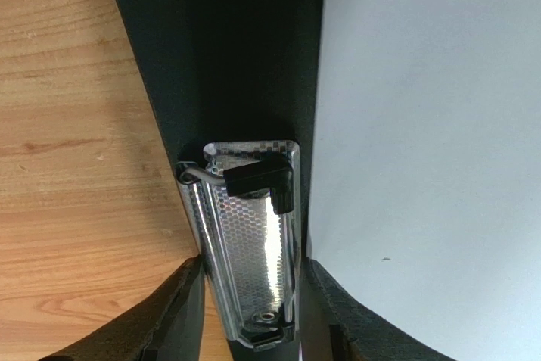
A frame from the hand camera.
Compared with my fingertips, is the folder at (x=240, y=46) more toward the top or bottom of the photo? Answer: Top
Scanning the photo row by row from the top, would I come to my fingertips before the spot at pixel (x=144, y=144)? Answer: No
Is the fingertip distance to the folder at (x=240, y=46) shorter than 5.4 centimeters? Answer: No
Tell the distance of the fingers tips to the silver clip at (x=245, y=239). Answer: 2.1 centimeters
